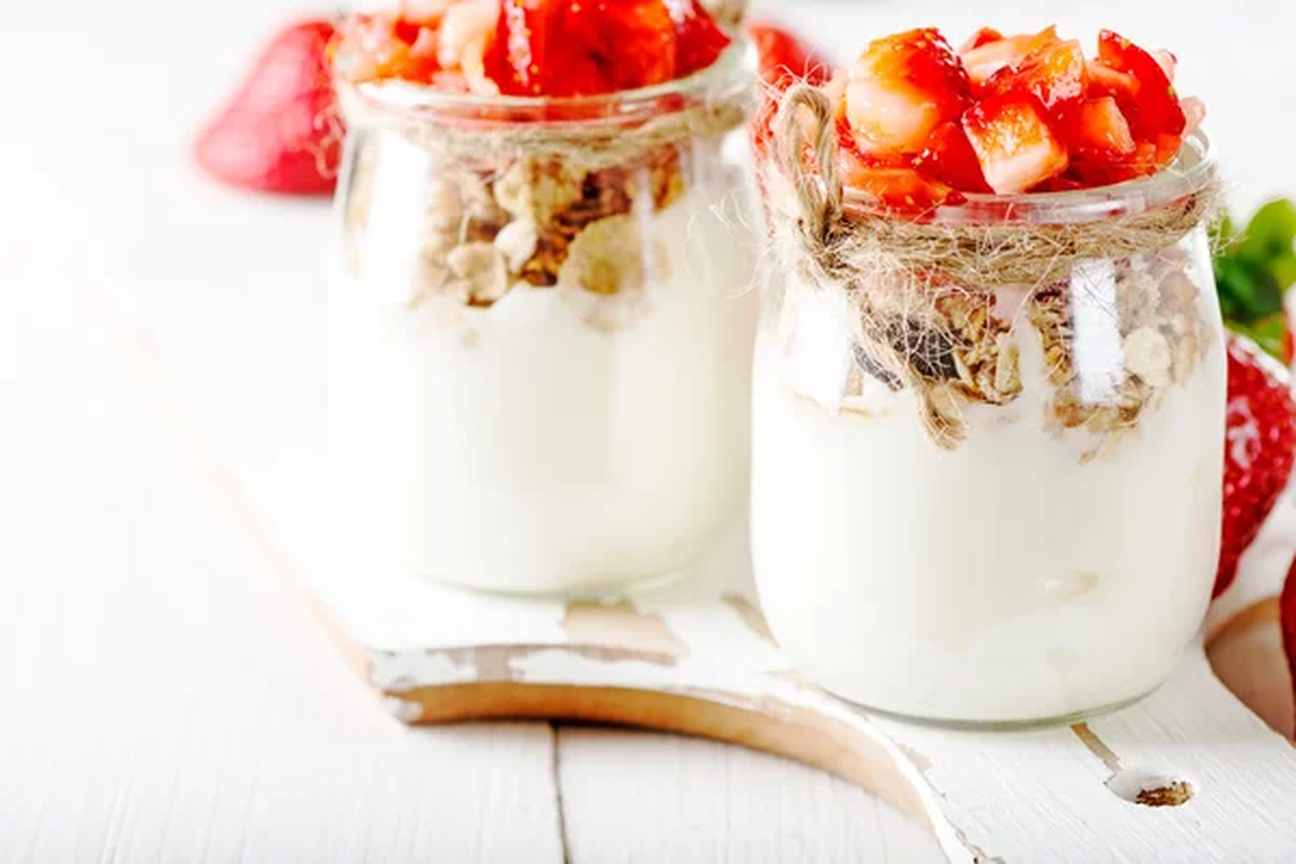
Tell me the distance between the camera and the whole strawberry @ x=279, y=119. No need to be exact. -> 64 cm
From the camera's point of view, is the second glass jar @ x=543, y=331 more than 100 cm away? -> no
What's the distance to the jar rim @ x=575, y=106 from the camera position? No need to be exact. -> 44 cm
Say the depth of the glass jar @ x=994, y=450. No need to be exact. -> 40 cm
